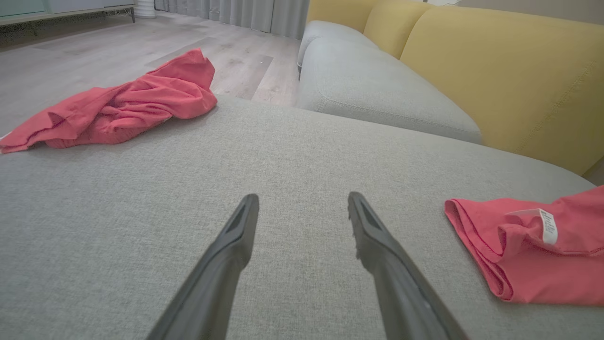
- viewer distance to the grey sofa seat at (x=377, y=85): 721 mm.
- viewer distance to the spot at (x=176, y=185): 225 mm.
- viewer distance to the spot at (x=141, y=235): 182 mm.
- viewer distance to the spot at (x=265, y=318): 158 mm.
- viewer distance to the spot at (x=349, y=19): 2388 mm.
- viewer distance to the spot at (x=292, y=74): 1866 mm.
